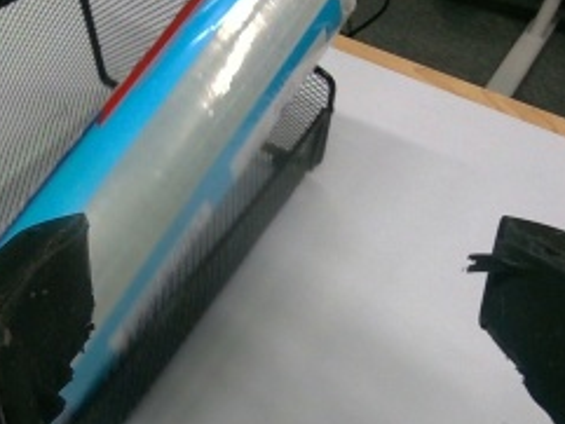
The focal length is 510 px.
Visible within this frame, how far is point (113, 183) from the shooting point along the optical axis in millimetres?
167

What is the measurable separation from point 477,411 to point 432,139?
0.176 metres

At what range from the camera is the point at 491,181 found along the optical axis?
327mm

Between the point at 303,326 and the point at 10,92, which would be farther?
the point at 10,92

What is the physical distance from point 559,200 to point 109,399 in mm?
279

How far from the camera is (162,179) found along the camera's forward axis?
0.572ft

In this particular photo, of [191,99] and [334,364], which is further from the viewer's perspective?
[334,364]

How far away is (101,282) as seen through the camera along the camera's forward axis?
0.162 metres

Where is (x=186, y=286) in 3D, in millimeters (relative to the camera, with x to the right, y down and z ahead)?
(-40, 31, 209)

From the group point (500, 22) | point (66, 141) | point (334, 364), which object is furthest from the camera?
point (500, 22)

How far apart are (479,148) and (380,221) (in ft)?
0.315

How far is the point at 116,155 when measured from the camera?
170 mm

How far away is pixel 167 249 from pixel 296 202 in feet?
0.437

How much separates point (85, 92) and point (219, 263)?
182 millimetres

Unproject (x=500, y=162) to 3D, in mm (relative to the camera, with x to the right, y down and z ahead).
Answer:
(137, -31, 338)

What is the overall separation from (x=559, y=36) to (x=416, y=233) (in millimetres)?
1693

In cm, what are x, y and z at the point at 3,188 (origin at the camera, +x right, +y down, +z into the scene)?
(-16.7, -1.4, 29.1)

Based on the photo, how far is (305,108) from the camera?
0.289 meters

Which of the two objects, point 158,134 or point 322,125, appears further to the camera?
point 322,125

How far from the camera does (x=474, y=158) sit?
0.338 m

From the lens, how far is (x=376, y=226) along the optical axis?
29.7 cm

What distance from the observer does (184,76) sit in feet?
0.600

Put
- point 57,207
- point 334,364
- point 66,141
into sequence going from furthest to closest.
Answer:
1. point 66,141
2. point 334,364
3. point 57,207
